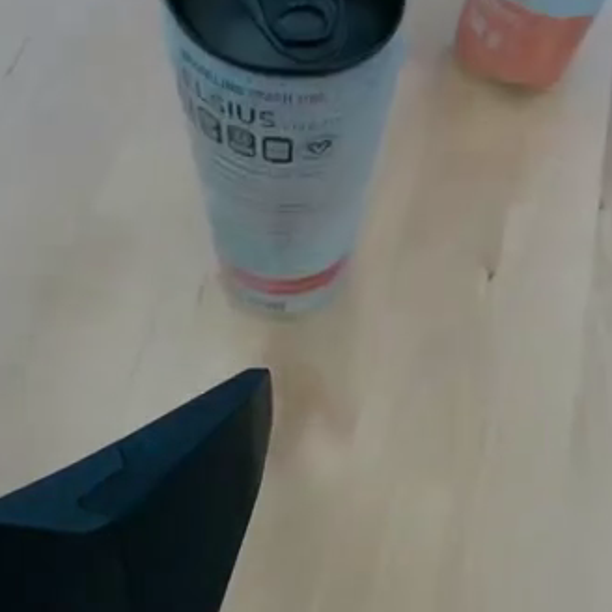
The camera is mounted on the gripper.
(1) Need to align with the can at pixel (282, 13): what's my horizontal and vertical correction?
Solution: 1.3 in left and 2.6 in up
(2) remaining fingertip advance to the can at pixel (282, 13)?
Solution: 1.9 in
